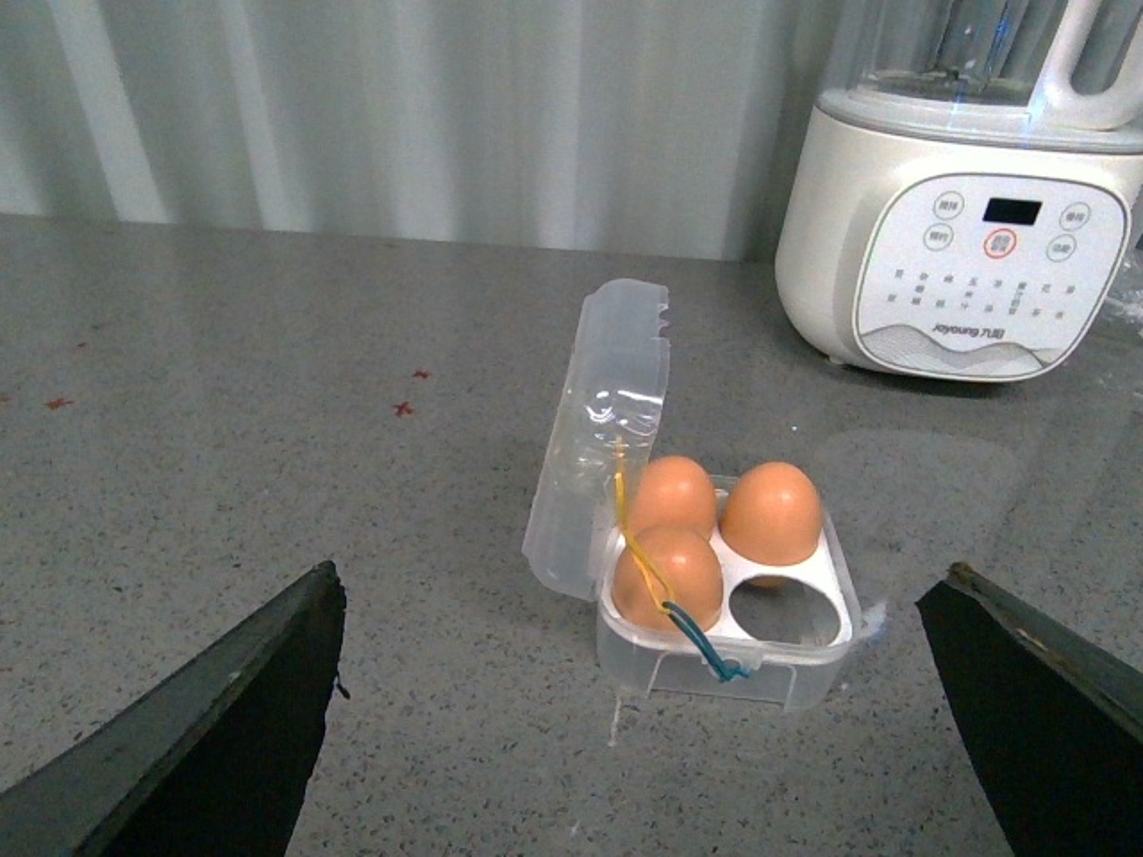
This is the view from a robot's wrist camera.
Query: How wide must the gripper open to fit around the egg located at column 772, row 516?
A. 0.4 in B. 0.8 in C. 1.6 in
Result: C
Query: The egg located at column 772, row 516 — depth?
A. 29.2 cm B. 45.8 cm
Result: A
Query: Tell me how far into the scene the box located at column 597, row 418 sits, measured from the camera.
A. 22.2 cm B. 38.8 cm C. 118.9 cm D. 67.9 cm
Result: A
